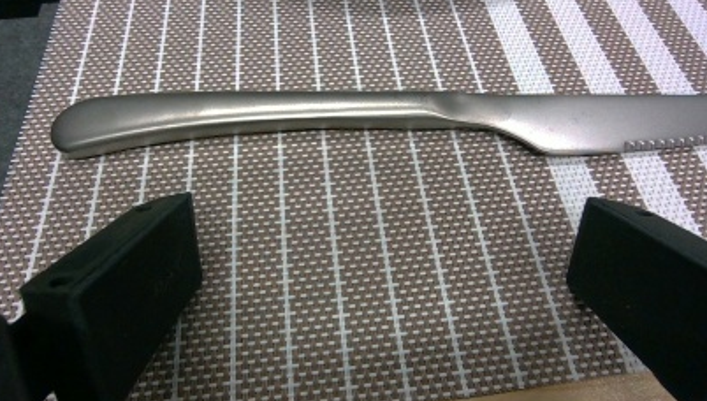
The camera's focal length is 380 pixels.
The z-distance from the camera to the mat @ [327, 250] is 3.9 in.
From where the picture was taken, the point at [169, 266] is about 2.9 in away.
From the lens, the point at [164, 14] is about 5.3 in away.
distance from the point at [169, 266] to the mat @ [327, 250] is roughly 1.5 in
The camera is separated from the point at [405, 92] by 4.5 in.
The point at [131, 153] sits 4.3 in from the camera.
